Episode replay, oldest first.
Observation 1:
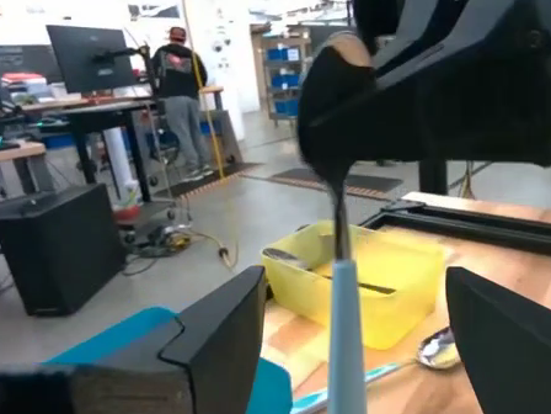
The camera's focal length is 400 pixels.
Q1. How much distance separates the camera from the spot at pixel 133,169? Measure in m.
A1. around 3.69 meters

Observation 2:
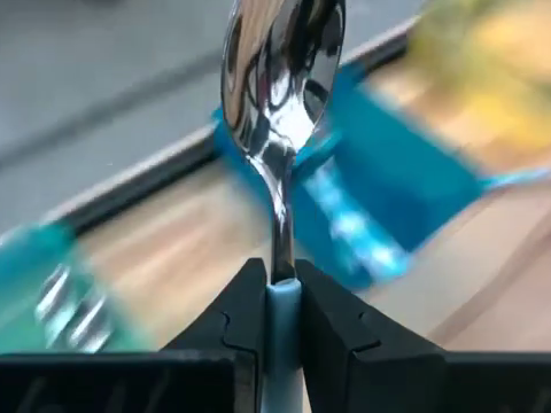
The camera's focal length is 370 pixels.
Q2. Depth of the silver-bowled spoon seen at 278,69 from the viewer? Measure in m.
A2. around 0.10 meters

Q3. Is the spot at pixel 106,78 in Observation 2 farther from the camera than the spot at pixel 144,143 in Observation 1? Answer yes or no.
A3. no

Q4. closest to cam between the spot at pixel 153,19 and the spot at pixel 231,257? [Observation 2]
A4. the spot at pixel 231,257

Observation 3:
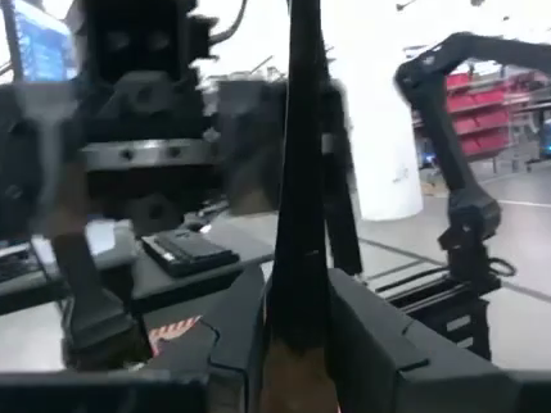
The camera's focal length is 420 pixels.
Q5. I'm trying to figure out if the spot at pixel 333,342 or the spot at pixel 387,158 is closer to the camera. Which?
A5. the spot at pixel 333,342

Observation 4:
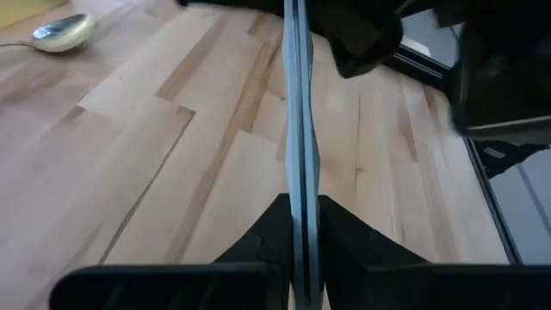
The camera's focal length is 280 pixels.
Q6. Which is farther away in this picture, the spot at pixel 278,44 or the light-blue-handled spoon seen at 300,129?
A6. the spot at pixel 278,44

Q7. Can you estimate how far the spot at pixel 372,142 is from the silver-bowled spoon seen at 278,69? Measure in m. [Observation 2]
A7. around 0.25 meters

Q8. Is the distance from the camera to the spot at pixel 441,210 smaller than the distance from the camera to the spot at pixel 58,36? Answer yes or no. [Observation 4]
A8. no

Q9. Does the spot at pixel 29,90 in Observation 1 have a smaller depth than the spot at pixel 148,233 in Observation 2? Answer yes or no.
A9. no

